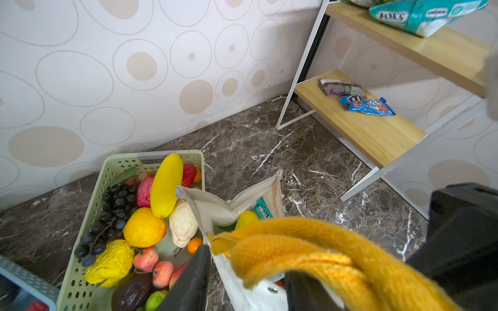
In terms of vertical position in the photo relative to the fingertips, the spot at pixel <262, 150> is further up.
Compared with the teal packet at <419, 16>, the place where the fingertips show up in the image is lower.
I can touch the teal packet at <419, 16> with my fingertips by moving 264 mm to the right, 145 mm up and 257 mm forward.
